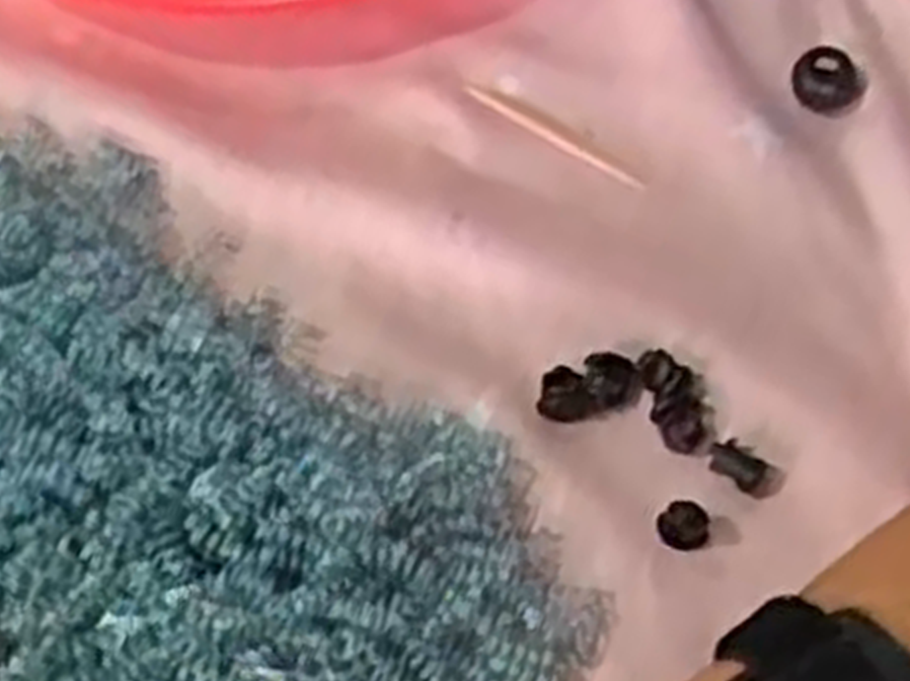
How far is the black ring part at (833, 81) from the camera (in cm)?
43.0
